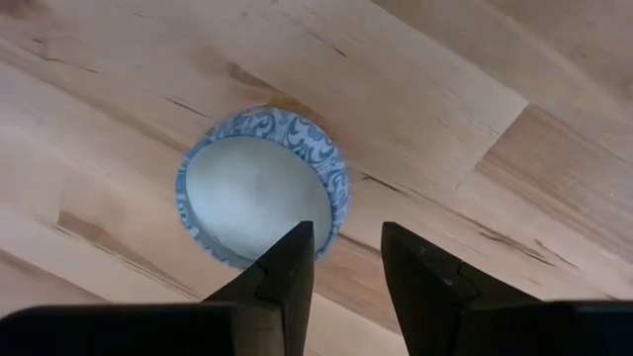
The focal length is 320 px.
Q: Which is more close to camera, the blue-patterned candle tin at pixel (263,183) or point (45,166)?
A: I'd say the blue-patterned candle tin at pixel (263,183).
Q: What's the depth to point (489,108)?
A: 4.6 in.
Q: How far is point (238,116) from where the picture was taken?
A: It's 4.4 in away.
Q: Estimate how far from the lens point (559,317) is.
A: I'd estimate 1.5 in.
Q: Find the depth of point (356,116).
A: 5.0 in from the camera.
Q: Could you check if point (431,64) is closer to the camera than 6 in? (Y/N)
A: Y
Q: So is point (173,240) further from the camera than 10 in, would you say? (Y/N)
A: N
